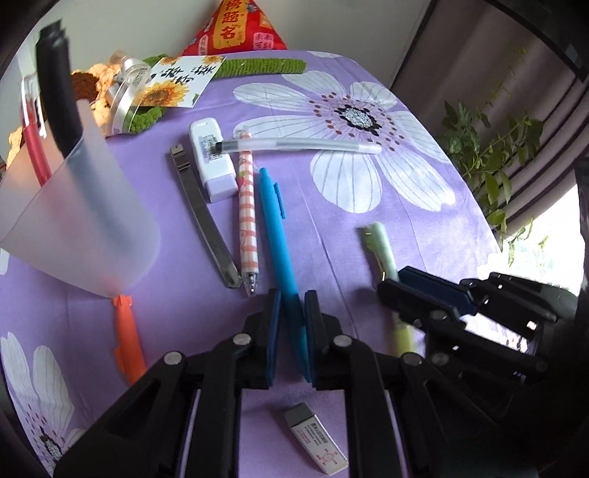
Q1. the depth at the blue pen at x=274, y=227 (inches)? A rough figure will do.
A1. The camera is 5 inches from the blue pen at x=274, y=227.

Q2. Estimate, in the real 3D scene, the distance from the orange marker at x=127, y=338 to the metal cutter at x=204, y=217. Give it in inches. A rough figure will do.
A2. Looks like 4 inches.

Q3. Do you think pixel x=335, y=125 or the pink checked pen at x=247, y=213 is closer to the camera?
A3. That's the pink checked pen at x=247, y=213.

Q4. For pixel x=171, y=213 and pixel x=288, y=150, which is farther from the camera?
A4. Pixel x=288, y=150.

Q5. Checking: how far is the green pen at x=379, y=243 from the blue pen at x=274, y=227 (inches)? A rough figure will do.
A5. Roughly 3 inches.

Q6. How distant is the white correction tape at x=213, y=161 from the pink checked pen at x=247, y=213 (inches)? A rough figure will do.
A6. Best guess: 2 inches.

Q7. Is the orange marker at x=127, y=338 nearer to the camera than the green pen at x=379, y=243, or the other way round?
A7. The orange marker is nearer the lens.

